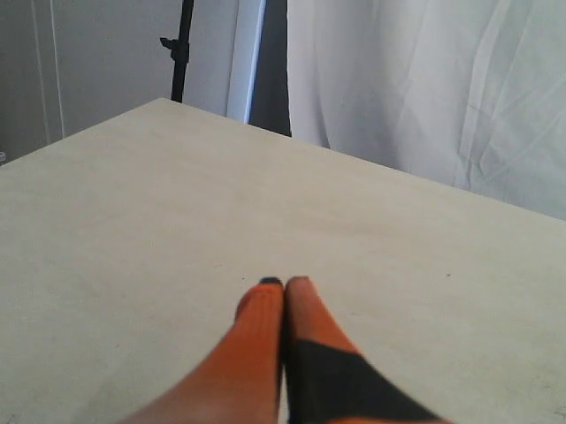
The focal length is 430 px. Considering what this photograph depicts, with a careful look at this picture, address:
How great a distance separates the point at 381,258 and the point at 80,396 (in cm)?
28.9

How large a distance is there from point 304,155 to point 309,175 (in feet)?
0.20

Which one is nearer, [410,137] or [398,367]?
[398,367]

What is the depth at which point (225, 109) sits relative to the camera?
105.1 cm

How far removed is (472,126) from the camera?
0.68 m

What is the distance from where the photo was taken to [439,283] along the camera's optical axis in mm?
420

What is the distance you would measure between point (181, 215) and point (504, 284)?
33.1cm

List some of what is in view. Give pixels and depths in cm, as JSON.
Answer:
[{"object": "black stand", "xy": [180, 44], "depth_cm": 73.0}, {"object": "pale table", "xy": [133, 202], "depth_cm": 43.6}, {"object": "hanging white cloth", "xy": [424, 87], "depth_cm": 68.5}]

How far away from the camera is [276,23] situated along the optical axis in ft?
3.04

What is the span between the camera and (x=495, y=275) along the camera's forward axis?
0.45 m

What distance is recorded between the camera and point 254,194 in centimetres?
49.6

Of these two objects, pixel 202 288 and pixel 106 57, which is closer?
pixel 202 288

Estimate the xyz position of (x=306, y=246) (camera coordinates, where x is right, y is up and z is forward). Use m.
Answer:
(0.024, -0.054, 0.429)

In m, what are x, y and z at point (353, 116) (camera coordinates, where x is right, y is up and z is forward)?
(0.125, 0.134, 0.764)

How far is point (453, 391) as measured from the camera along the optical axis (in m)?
0.31

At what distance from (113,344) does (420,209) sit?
1.283 ft

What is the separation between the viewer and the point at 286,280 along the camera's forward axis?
14.94 inches

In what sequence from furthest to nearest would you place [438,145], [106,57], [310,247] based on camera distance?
[106,57], [438,145], [310,247]
